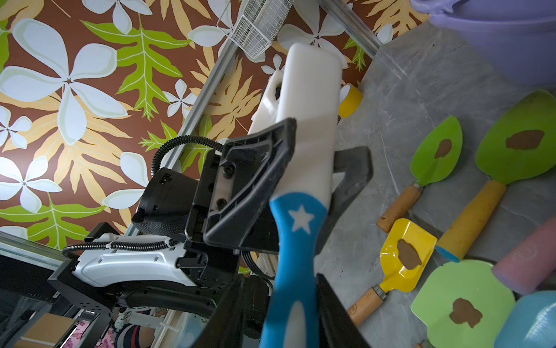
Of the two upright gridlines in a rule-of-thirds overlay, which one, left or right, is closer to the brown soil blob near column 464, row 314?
right
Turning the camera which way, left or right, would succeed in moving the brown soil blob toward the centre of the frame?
right
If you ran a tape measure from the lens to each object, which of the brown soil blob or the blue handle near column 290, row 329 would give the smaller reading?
the blue handle
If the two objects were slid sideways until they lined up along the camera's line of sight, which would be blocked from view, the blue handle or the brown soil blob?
the brown soil blob
